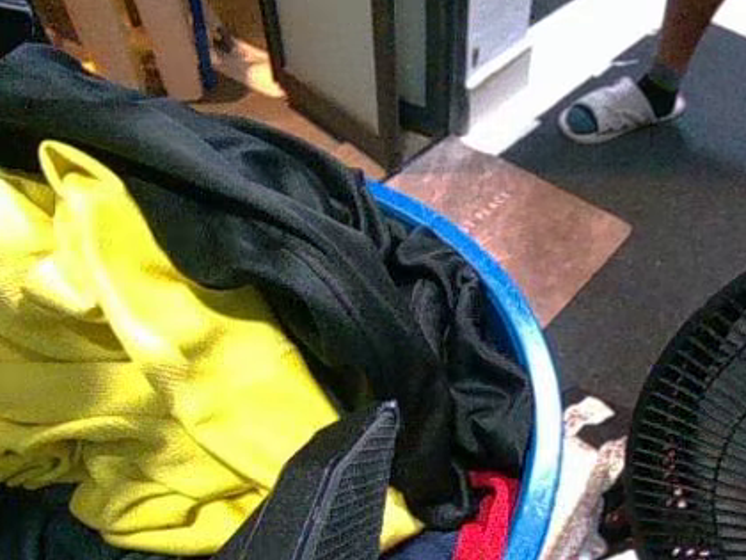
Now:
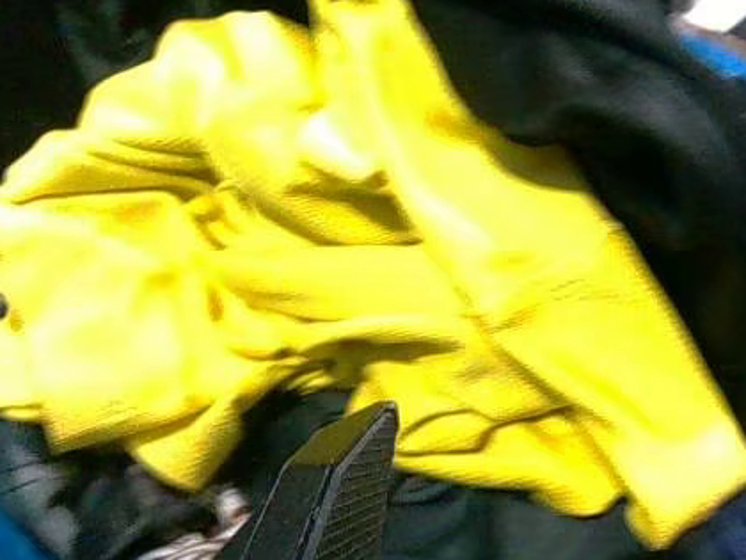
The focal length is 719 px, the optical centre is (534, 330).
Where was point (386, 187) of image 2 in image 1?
[104, 318]
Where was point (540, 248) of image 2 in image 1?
[226, 364]
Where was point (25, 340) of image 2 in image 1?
out of view
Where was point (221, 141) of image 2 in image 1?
out of view
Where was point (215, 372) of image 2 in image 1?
out of view
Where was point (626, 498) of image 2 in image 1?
hidden
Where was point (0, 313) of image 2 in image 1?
out of view
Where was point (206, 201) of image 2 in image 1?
out of view
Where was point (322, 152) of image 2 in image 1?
[47, 290]
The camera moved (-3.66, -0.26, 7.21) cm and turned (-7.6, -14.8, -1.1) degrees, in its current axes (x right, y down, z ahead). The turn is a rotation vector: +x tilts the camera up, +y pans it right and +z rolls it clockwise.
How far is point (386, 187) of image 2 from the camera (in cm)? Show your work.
Same point in image 1: (104, 318)
Lens distortion: small
With the camera's turn undone = (104, 318) rotated by (7.6, 14.8, 1.1) degrees = (325, 222)
Disparity in x = 325 − 386 = -61 px
Pixels from centre = 325 − 534 = -209 px
Depth = (focal length × move right − pixels from centre × move ahead) ÷ disparity = (719 × (-3.66) − (-209) × 7.21) ÷ (-61) = (-2631.54 − (-1506.89)) ÷ (-61) = -1124.65 ÷ (-61) = 18.4 cm
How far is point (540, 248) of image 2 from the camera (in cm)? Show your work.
Same point in image 1: (226, 364)
Lens distortion: small
With the camera's turn undone = (226, 364) rotated by (7.6, 14.8, 1.1) degrees = (428, 265)
Disparity in x = 428 − 540 = -112 px
Pixels from centre = 428 − 534 = -106 px
Depth = (focal length × move right − pixels from centre × move ahead) ÷ disparity = (719 × (-3.66) − (-106) × 7.21) ÷ (-112) = (-2631.54 − (-764.26)) ÷ (-112) = -1867.28 ÷ (-112) = 16.7 cm
